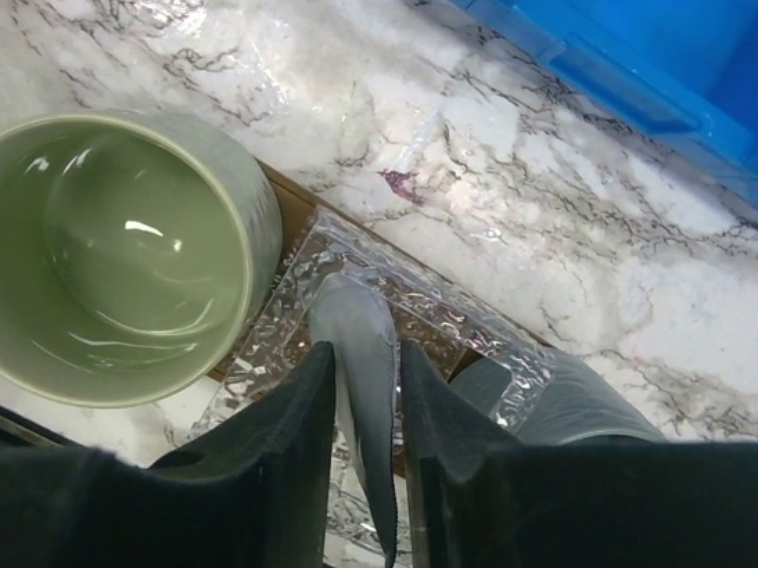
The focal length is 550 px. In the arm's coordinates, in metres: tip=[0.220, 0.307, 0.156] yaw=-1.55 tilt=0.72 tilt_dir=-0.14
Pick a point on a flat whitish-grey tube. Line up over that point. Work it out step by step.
Flat whitish-grey tube: at (359, 363)
Going straight down, the gripper lands at: (368, 354)
Error right in the image ≈ -0.004 m
Error up in the image ≈ 0.005 m
Image right, in the arm's axes = (cos(yaw), sin(yaw)) = (cos(-1.55), sin(-1.55)) = (0.021, -1.000)
Image up, in the arm's axes = (-sin(yaw), cos(yaw)) = (1.000, 0.021)
Move = error right · image right + error up · image up = -0.004 · (0.021, -1.000) + 0.005 · (1.000, 0.021) = (0.005, 0.004) m
New position = tip + move = (0.220, 0.307) + (0.005, 0.004) = (0.225, 0.311) m
Length of the move = √(0.005² + 0.004²) = 0.006 m
Already lined up (within 0.02 m)? 0.006 < 0.02, so yes
